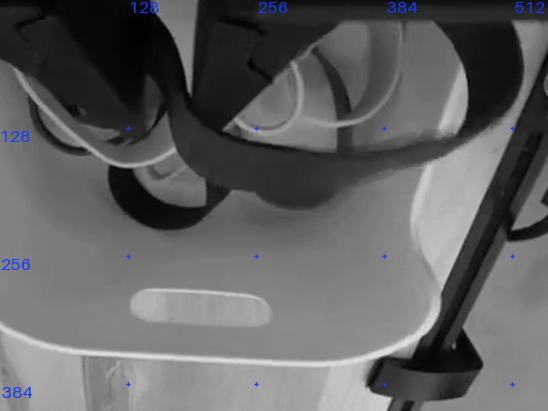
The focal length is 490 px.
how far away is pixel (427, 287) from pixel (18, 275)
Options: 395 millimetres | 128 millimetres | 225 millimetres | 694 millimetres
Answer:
128 millimetres
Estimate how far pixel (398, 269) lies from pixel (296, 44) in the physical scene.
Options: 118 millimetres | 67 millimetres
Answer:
118 millimetres
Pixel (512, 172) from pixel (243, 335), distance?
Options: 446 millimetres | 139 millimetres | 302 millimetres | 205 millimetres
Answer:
139 millimetres
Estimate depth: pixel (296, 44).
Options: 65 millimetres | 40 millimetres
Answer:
65 millimetres
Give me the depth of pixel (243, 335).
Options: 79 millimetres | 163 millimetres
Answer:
163 millimetres
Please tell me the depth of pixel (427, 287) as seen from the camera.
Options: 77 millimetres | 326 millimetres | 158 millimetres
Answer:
158 millimetres
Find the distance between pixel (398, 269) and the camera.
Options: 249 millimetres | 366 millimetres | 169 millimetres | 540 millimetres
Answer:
169 millimetres
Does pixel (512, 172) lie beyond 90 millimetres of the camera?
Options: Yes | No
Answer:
Yes
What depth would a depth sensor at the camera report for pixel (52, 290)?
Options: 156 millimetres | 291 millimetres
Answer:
156 millimetres
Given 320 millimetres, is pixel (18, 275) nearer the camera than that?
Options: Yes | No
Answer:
Yes
